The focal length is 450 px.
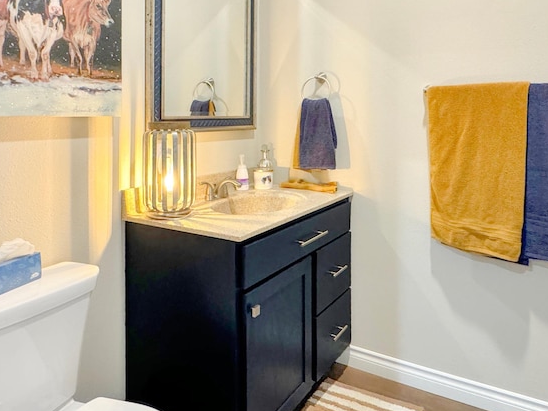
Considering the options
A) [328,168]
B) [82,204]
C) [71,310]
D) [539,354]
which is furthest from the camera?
[328,168]

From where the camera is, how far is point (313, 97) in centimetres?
214

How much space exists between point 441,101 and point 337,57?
1.79 ft

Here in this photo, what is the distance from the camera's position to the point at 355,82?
6.63 ft

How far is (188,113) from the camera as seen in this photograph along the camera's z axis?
1.85 metres

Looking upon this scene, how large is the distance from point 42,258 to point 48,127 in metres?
0.38

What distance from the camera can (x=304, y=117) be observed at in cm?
209

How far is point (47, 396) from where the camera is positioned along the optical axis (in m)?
1.19

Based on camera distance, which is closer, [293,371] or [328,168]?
[293,371]

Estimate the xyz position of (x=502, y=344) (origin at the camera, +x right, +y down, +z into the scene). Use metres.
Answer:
(0.92, 0.56, 1.79)

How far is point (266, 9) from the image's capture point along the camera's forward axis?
7.32 ft

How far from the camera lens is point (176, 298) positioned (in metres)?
1.49

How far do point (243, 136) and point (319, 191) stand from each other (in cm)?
46

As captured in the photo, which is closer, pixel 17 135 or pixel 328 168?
pixel 17 135

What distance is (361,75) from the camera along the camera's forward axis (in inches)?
78.8

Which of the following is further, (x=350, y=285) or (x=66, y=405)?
(x=350, y=285)

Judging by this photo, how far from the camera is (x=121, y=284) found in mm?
1599

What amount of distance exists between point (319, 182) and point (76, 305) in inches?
49.9

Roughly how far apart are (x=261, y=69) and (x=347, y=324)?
132 centimetres

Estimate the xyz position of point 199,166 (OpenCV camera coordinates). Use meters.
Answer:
(-0.31, -0.16, 1.93)

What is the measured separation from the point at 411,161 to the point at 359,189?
0.27 m

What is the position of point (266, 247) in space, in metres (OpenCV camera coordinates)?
(-0.02, 0.14, 1.47)

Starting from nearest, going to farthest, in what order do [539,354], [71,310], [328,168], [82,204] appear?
[71,310] → [82,204] → [539,354] → [328,168]
